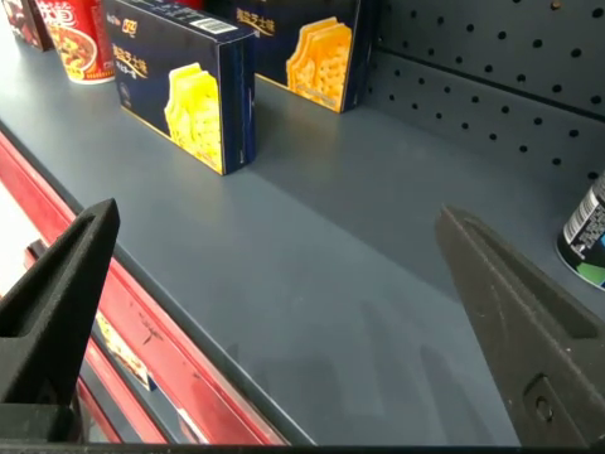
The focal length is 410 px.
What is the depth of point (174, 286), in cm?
26.6
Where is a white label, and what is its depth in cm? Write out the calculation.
Pixel: (589, 202)
Opposite edges: (566, 238), (594, 195)
Apparent size = √((594 - 566)² + (238 - 195)²) = 51 px
Actual size ≈ 3.2 cm
Depth = focal length · actual size / apparent size = 410 · 3.2 / 51 = 25.7 cm
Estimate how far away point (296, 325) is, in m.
0.246
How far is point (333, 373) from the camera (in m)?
0.225
